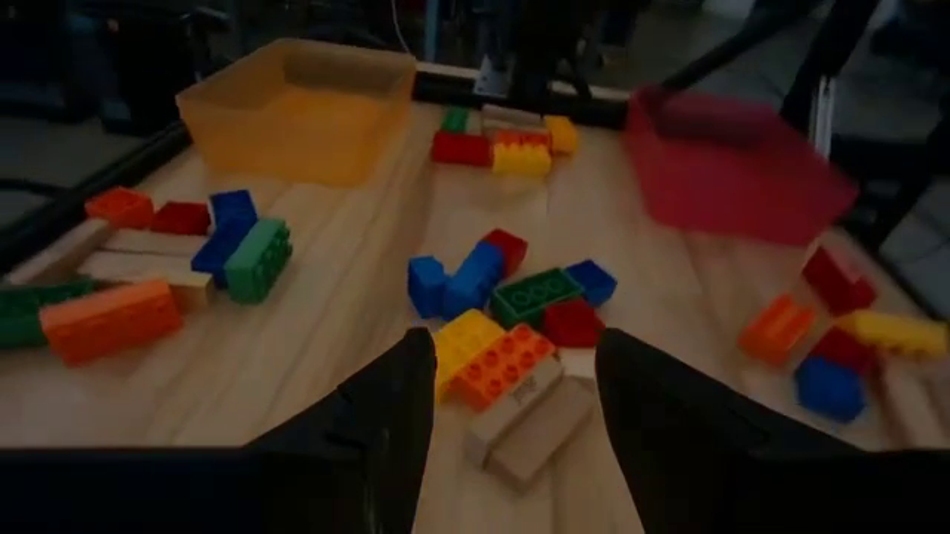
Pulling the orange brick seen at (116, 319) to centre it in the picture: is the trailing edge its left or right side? left
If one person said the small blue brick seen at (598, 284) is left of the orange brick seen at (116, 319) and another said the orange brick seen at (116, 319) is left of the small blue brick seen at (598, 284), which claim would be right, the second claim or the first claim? the second claim
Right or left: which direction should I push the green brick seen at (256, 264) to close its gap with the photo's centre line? right
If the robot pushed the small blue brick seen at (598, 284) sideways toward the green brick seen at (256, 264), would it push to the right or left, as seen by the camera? left
